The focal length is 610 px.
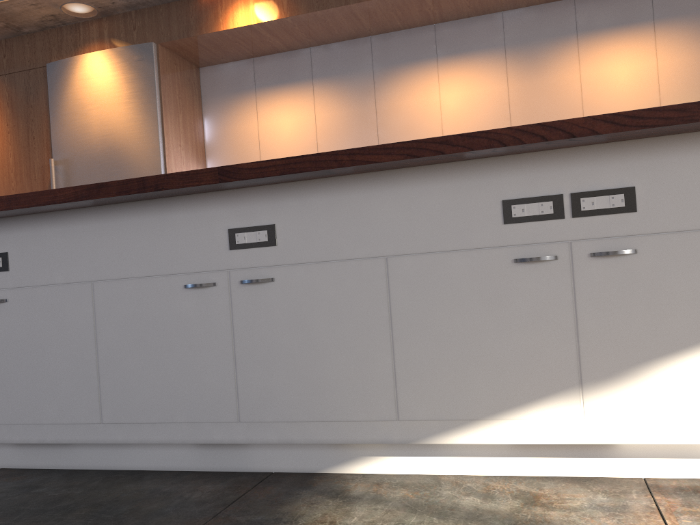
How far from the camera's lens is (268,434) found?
1.89 meters

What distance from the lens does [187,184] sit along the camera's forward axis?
182cm

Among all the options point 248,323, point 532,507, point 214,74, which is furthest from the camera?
point 214,74

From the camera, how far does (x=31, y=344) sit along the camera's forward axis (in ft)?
6.97

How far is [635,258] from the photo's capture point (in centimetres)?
160

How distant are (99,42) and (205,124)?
0.94 m

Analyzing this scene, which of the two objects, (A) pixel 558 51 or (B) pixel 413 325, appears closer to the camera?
(B) pixel 413 325

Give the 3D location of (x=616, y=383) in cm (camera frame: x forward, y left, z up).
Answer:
(161, -64, -29)

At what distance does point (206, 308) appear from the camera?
6.37 feet

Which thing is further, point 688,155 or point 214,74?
point 214,74

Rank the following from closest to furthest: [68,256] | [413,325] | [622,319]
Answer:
[622,319] < [413,325] < [68,256]

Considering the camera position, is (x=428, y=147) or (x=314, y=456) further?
(x=314, y=456)

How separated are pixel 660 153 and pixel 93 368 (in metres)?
1.88

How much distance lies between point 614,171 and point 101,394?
176 cm

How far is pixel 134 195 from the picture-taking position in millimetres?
1900

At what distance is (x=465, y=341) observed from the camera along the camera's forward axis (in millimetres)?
1719

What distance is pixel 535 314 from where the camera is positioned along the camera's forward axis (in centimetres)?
167

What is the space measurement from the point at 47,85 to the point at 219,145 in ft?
4.43

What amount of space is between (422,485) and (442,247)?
68 centimetres

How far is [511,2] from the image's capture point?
13.6 feet

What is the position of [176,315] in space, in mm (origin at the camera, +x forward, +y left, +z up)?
(1970, 650, -129)

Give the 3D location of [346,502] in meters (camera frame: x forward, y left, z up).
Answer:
(1.63, 0.08, -0.61)

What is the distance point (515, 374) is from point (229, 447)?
96 cm
